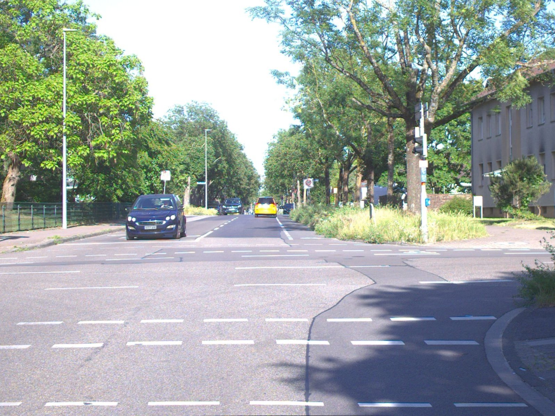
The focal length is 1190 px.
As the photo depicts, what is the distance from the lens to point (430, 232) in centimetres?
3283

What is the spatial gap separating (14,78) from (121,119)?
4924mm

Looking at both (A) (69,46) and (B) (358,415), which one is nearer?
(B) (358,415)

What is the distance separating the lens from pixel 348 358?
10.6 meters

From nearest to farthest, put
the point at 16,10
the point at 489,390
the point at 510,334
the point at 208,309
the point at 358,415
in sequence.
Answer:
the point at 358,415 < the point at 489,390 < the point at 510,334 < the point at 208,309 < the point at 16,10

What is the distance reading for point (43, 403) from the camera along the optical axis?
8.32 meters

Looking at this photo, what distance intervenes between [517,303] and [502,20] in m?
22.4

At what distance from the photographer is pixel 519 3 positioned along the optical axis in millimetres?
33702

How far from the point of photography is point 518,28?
41313mm

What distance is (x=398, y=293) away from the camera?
16.6 metres

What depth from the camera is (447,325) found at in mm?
13030

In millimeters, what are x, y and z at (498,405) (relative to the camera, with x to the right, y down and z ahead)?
(1572, 1394, 8442)

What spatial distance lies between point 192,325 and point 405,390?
4608 mm

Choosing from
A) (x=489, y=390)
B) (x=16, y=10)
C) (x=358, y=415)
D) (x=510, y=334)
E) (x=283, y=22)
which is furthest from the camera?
(x=16, y=10)

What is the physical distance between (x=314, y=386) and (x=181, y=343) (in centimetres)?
259

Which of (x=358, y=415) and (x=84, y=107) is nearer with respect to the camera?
(x=358, y=415)

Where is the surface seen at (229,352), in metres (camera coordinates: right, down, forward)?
(-0.44, 1.32, 10.95)

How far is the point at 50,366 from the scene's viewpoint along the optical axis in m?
10.2

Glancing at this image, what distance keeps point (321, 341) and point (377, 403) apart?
10.5 feet

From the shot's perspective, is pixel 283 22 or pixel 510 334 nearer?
pixel 510 334

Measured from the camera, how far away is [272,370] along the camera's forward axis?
9.87 m

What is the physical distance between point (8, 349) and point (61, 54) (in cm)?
4614

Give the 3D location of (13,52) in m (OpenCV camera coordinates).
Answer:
(-11.31, -6.64, 50.98)
